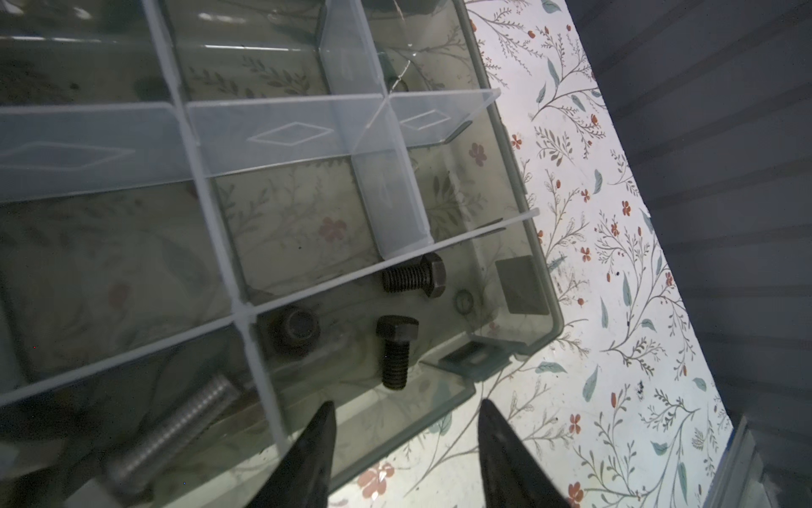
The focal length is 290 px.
What's the image-vertical offset of the black screw at (x=424, y=276) from the gripper's line in the wrist camera?
=> Up 0.6 cm.
left/right distance from the fingertips to the floral table cover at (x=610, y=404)
A. left 17.8 cm
B. right 17.8 cm
=> B
Which side of the fingers is the black screw at (x=424, y=276) on, and how far over?
=> Right 1.2 cm.
What's the remaining forward stroke to the floral table cover?
A. 73.5 cm
B. 10.1 cm
C. 19.6 cm
D. 38.0 cm
=> B
